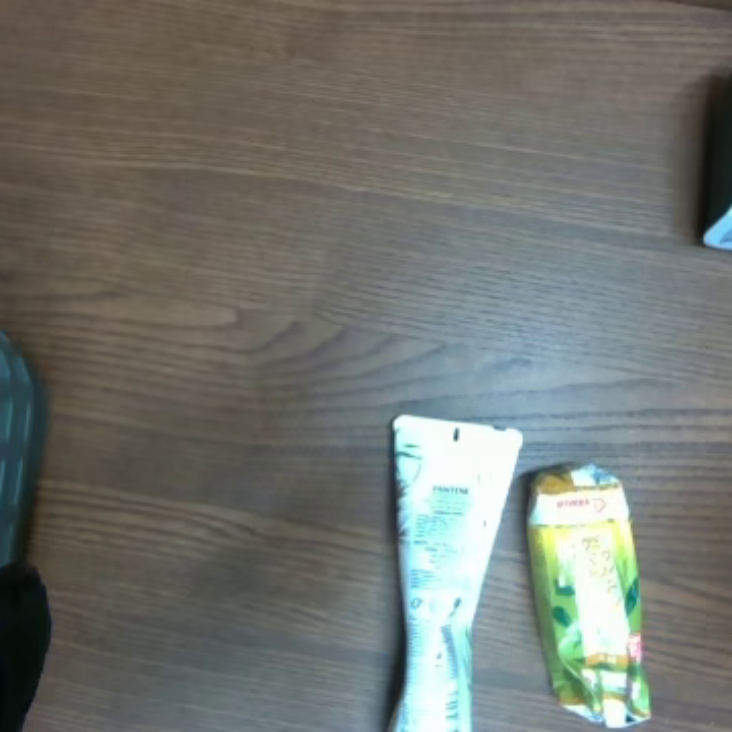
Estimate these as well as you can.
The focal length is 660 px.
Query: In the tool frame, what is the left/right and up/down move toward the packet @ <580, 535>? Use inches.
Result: right by 4.3 in, down by 6.7 in
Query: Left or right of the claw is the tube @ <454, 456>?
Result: right
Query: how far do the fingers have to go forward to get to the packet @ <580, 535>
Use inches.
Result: 8.5 in
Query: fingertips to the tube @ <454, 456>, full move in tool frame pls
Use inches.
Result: right by 1.6 in, down by 5.7 in, forward by 10.1 in
